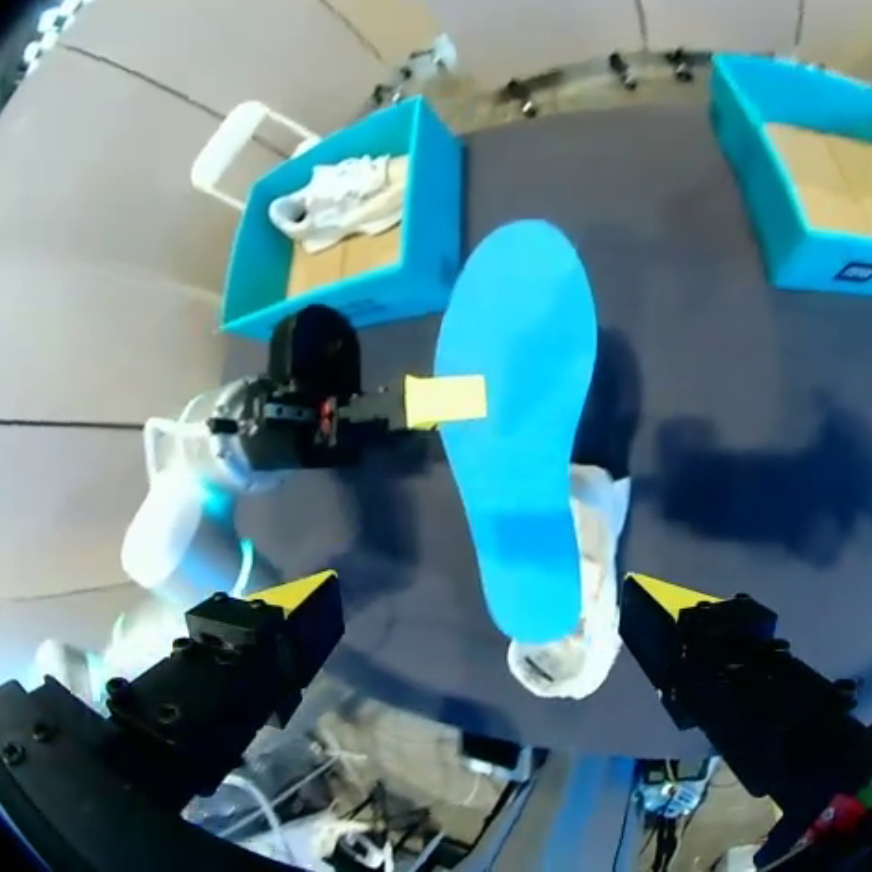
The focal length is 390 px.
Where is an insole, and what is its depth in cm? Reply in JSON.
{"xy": [520, 316], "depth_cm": 20.0}
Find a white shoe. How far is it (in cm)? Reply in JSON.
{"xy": [351, 195], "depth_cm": 47.7}
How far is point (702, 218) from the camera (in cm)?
38.4
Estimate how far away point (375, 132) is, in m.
0.44
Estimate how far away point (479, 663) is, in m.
0.49
